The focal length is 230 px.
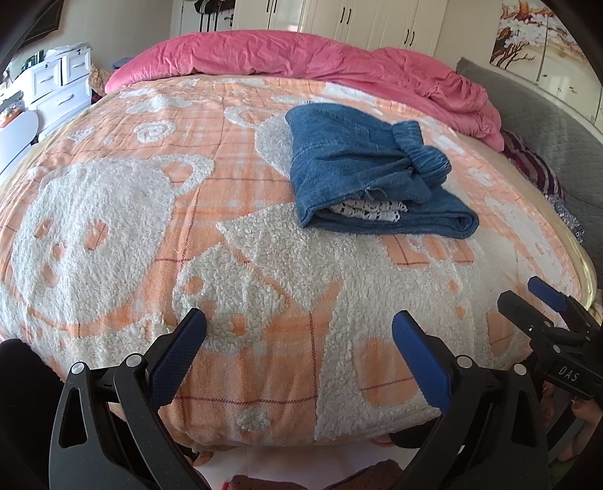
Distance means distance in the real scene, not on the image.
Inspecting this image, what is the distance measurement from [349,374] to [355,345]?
0.017 metres

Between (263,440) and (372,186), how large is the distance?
0.533 ft

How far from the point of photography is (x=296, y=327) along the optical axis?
0.120 meters

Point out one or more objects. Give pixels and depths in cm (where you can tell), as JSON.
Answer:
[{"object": "grey headboard", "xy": [547, 124]}, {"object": "orange-and-white fleece blanket", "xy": [188, 226], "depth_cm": 14.4}, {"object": "pink duvet", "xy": [321, 64], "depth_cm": 63.6}]

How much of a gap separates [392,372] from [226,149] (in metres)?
0.248

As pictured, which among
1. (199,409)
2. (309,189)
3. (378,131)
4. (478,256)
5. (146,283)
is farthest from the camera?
(378,131)

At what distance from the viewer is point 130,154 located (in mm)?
199

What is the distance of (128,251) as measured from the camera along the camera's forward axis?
0.124 m

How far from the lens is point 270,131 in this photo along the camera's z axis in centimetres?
26.8

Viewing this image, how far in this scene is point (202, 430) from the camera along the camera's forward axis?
8.8cm

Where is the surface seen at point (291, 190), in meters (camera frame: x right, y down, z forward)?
(-0.006, -0.048, 0.185)

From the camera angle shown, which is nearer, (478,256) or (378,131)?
(478,256)

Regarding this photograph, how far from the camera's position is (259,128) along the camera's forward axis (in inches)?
10.59

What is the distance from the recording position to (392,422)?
0.108 m

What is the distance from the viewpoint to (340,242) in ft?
0.522

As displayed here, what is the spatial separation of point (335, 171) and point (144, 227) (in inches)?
5.38

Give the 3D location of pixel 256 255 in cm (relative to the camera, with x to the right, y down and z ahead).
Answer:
(-2.6, 0.4, 14.0)

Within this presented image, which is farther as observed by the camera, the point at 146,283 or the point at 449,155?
the point at 449,155
